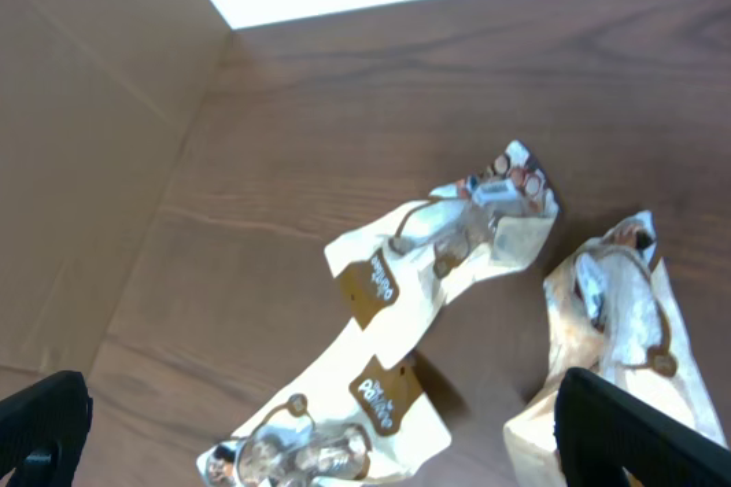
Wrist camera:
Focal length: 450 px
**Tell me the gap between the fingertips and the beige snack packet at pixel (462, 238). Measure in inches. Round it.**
14

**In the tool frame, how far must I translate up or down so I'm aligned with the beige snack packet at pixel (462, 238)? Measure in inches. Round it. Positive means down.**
4

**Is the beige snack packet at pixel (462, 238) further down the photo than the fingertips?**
no

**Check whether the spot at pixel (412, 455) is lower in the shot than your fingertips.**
yes

